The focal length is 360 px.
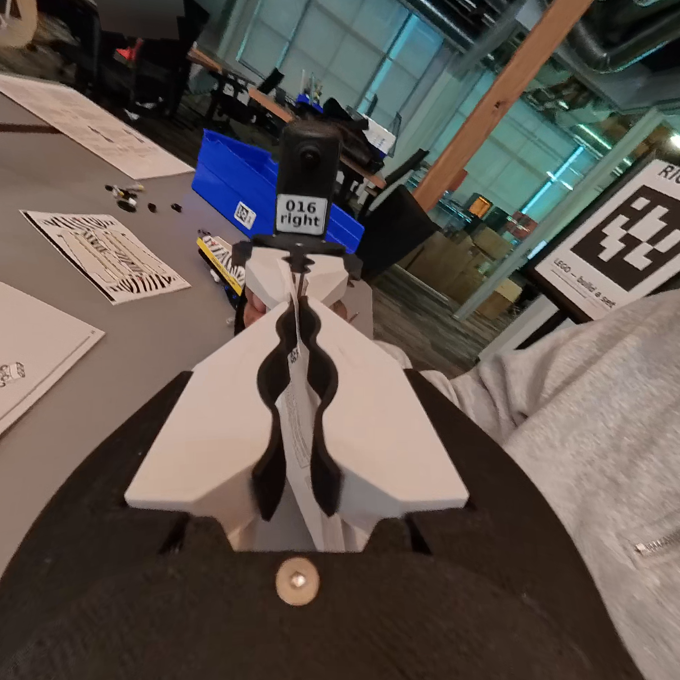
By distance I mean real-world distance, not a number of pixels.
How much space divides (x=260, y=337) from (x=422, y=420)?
0.167 feet

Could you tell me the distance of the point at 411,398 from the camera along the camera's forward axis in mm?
89

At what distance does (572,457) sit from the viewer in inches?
13.37

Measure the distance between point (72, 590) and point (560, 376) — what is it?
0.43 metres

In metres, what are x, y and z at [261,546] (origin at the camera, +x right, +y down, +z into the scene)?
(-0.055, 0.139, 0.241)

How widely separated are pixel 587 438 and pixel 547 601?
0.34m

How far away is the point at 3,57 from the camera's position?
2.34 meters

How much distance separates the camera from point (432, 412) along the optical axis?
8.5 cm

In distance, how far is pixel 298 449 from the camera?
210 millimetres

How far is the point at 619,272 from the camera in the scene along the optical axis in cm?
71.5

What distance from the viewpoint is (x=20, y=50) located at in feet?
8.67

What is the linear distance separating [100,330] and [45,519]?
0.28 meters

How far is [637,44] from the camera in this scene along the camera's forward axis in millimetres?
3060

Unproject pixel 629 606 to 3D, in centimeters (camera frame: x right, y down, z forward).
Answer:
(19.8, 18.5, 27.7)

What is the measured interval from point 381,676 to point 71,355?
29.7 centimetres

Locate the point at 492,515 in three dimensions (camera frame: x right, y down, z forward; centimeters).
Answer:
(2.6, 3.0, 6.6)

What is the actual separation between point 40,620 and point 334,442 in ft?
0.17

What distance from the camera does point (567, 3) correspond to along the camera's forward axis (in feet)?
7.61
